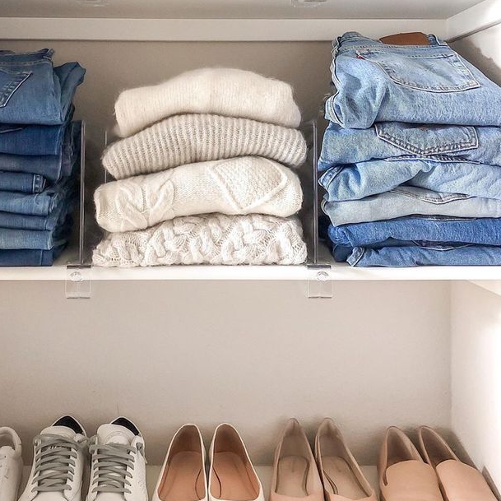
- Tell me how long the textured knit sweater at (207, 242) is, end to end. Give it in cm. Digits only.
= 28
- How wide should I open the fingers to get around the stack of white folded clothing at (204, 173) in cm? Digits only.
= 29
- Give me the depth of the white pointed toe flat at (182, 488). Give it in cm. Digits only.
= 131
